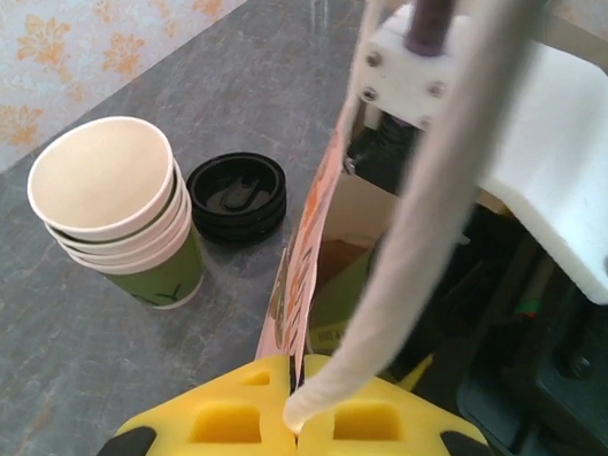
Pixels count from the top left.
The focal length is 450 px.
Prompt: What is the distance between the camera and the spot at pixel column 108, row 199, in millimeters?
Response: Roughly 283 millimeters

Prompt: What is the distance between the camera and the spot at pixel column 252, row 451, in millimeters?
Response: Roughly 60 millimeters

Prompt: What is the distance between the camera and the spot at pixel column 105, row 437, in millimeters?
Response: Roughly 342 millimeters

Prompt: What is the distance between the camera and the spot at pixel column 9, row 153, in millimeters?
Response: Roughly 472 millimeters

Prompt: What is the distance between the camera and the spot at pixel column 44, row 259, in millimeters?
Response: Roughly 421 millimeters

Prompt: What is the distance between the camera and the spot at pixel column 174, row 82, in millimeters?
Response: Roughly 542 millimeters

